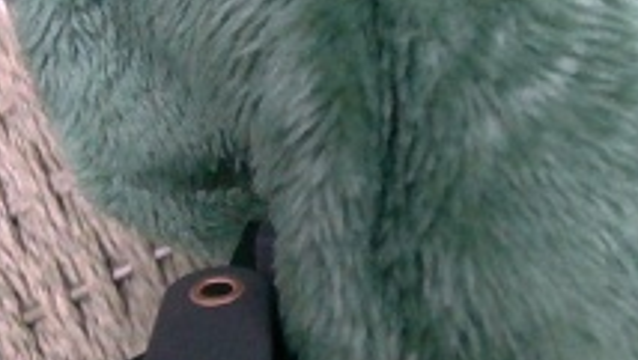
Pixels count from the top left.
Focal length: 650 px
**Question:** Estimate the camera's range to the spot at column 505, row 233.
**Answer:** 6.0 centimeters

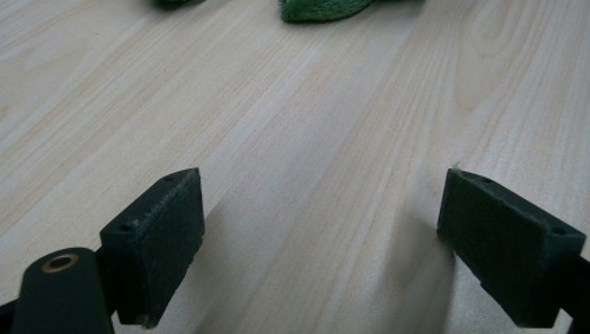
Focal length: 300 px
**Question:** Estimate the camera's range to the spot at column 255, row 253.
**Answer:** 10.0 centimeters

